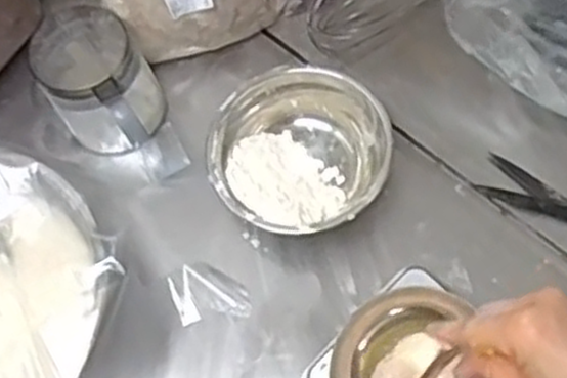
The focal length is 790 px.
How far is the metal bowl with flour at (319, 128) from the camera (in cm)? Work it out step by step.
Endpoints: (206, 149), (393, 149)
Actual size ≈ 15.7 cm
Size in the image = 393 - 206 = 187 px
Distance from the camera = focal length · actual size / size in the image = 790 · 15.7 / 187 = 66.3 cm
